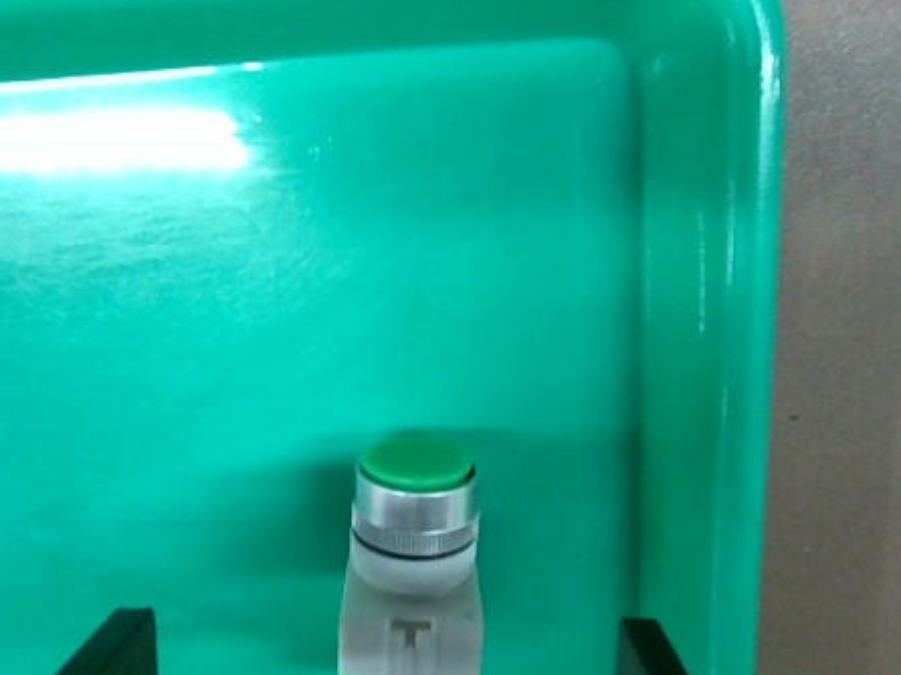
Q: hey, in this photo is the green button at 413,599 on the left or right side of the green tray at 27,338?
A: right
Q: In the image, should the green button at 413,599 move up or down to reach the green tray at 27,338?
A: up
